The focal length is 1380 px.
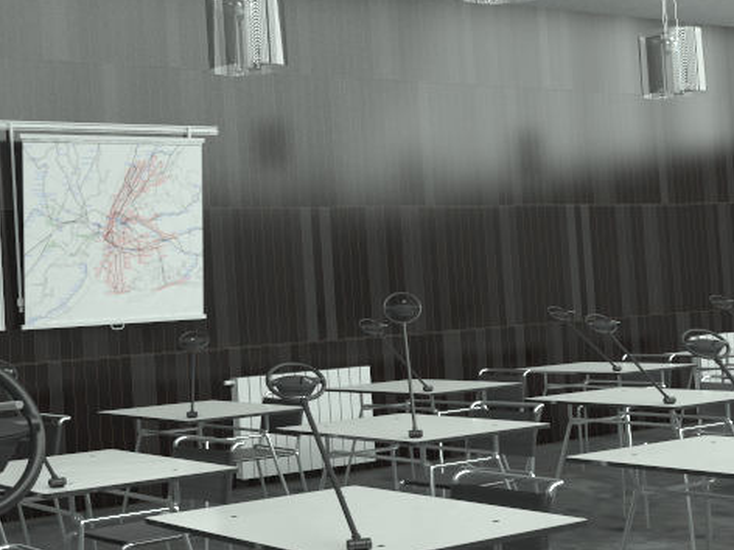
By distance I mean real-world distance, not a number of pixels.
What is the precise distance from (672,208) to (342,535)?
8.45 m

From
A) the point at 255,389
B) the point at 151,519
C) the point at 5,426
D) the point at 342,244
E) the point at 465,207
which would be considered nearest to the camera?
the point at 5,426

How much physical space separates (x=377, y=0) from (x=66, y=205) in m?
2.88

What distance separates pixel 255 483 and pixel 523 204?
9.89 ft

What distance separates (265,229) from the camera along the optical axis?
8.76m

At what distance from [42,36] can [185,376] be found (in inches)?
86.9

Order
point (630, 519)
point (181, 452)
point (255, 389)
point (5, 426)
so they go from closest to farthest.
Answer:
1. point (5, 426)
2. point (630, 519)
3. point (181, 452)
4. point (255, 389)

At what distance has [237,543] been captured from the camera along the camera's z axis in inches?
127

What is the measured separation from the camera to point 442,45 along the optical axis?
980 centimetres

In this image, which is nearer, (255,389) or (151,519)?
(151,519)

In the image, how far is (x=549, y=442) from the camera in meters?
10.2

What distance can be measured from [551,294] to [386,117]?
1938 millimetres

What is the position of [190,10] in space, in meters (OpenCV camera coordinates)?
(-1.10, -1.66, 8.52)

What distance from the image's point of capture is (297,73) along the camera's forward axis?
354 inches

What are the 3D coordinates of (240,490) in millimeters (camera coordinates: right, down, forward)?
(-787, 1332, 8533)

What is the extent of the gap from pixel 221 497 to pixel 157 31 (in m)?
4.24

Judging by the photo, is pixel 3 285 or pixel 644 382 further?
pixel 644 382

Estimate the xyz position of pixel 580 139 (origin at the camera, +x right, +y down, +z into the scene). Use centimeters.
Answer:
(162, -104, 1061)

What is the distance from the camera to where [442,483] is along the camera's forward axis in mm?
5659

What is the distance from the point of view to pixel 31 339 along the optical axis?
773cm

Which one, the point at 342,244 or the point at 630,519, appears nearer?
the point at 630,519

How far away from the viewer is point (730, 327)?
1158 centimetres

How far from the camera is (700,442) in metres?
4.70
